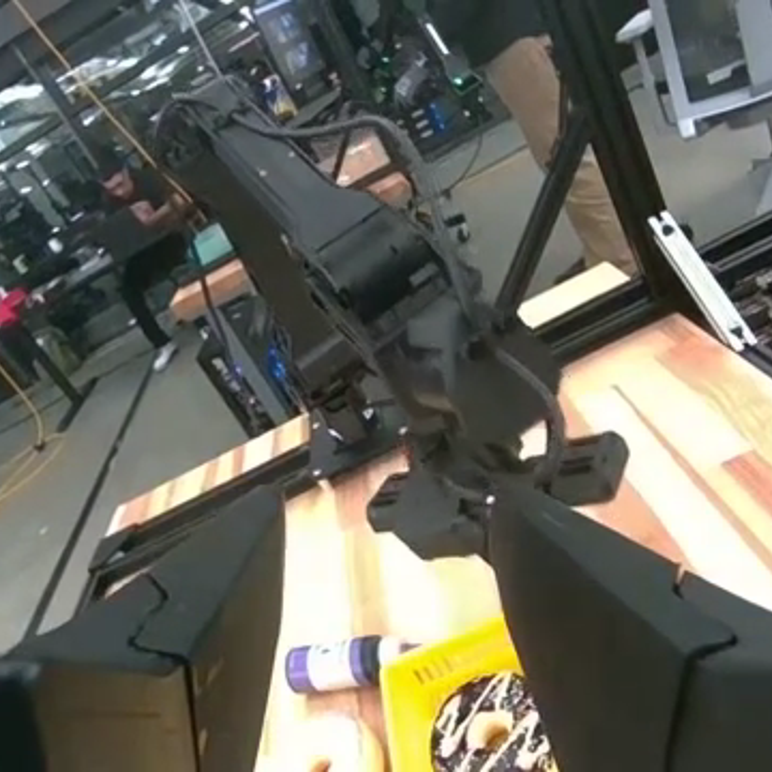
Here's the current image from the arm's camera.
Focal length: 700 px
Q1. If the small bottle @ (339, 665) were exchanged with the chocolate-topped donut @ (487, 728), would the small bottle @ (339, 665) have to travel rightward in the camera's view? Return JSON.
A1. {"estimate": "yes"}

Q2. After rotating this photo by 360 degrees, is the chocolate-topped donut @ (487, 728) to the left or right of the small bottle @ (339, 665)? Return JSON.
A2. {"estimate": "right"}

